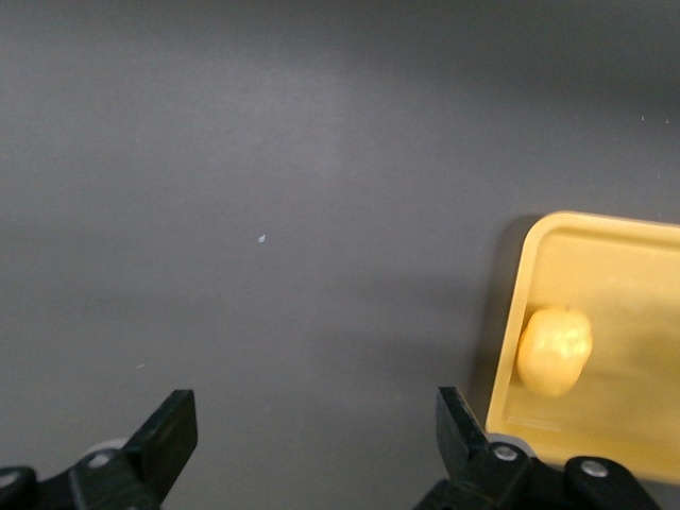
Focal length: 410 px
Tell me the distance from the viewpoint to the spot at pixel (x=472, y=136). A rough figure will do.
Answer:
41 cm
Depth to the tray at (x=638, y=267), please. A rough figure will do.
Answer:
42 cm
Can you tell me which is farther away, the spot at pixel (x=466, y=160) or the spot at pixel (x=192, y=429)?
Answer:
The spot at pixel (x=466, y=160)
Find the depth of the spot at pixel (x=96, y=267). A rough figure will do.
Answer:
47 cm
